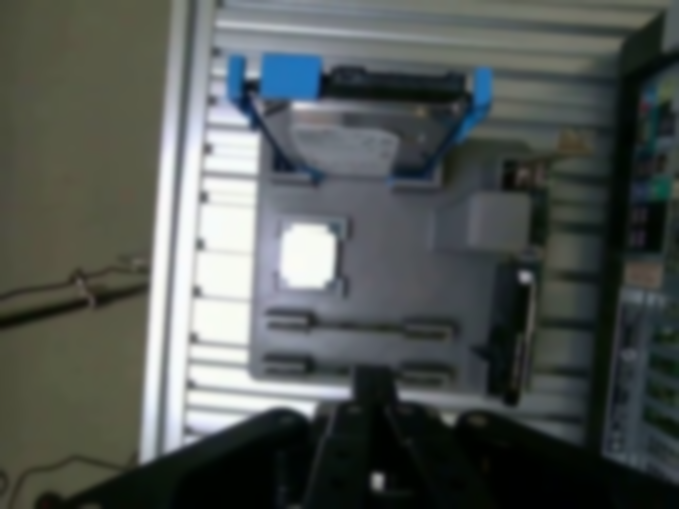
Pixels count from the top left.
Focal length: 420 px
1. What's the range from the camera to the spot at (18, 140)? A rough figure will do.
120cm, roughly.
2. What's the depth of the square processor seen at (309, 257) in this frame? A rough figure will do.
Estimated at 33cm.
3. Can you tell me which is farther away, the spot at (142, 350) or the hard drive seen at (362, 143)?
Looks like the spot at (142, 350).
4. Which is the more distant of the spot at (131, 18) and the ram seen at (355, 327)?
Looks like the spot at (131, 18).
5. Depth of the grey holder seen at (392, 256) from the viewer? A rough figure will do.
I'd say 34cm.
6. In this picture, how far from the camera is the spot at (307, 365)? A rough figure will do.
Around 33cm.
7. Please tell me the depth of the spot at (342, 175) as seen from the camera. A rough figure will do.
About 34cm.
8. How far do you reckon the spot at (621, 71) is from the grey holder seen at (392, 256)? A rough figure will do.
approx 23cm
